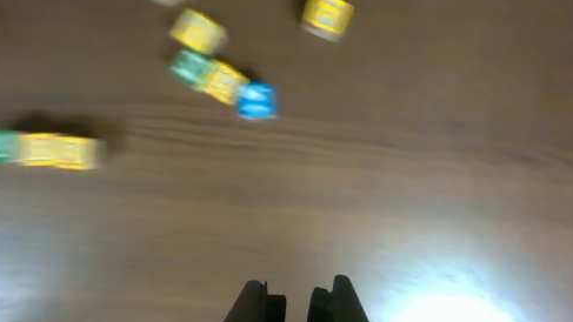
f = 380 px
Compute the depth of the spot at pixel column 137, row 269 in camera coordinates. Report lengths in inches. Roughly is fine. Write numbers in words.
Sixteen inches
please estimate depth for the spot at pixel column 339, row 62
Report lengths in inches. Roughly is fine. Write numbers in words.
Sixteen inches
If you measured straight from the spot at pixel column 407, row 149 to the spot at pixel column 422, row 13 with a ruler, what would you get? Report lengths in inches. Roughly is fine. Write numbers in words.
Six inches
How far does the camera sit from the spot at pixel column 407, row 149? Report lengths in inches. Roughly is fine. Write numbers in words.
Sixteen inches
What distance is the spot at pixel column 422, row 13 from the camera at? Report lengths in inches. Roughly is fine. Write numbers in words.
Sixteen inches
Given 36 inches, is the spot at pixel column 312, row 221 nearer the camera than that?
Yes
What's the z-distance of the spot at pixel column 419, row 132 from the camera? Report lengths in inches. Roughly is fine. Write numbers in words.
Sixteen inches
